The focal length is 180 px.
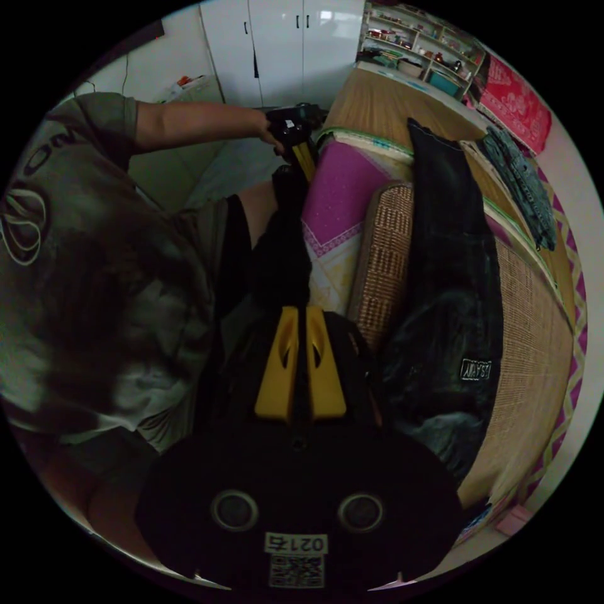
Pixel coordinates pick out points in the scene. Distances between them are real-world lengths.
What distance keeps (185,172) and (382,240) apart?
1.708 m

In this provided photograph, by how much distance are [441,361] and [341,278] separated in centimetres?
19.5

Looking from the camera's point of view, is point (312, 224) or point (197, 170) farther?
point (197, 170)

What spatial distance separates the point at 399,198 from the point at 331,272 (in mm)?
188

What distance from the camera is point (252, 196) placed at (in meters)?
0.413

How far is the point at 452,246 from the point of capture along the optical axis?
0.752 ft

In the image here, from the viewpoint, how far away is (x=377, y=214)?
243 mm

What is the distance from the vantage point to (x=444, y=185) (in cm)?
24.5

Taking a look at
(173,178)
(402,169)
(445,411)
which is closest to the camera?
(445,411)

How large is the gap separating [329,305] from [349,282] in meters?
0.043

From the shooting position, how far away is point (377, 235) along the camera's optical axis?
239mm

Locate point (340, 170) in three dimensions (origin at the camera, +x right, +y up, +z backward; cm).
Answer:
(6.7, 24.8, -26.6)

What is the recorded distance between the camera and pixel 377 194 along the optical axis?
0.819 feet

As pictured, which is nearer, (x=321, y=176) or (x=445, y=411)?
(x=445, y=411)

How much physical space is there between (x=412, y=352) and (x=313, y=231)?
8.88 inches

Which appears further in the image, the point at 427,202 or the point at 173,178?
the point at 173,178

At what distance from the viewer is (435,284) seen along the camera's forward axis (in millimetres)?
221

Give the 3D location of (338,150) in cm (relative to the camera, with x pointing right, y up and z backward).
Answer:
(7.0, 31.1, -27.2)

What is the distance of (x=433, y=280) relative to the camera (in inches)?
8.77

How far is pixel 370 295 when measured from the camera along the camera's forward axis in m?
0.229

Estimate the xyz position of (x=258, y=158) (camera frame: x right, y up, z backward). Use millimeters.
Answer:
(-378, 1264, -1187)

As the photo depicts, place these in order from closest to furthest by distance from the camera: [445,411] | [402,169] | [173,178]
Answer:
[445,411] < [402,169] < [173,178]

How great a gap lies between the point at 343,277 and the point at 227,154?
190.6 centimetres
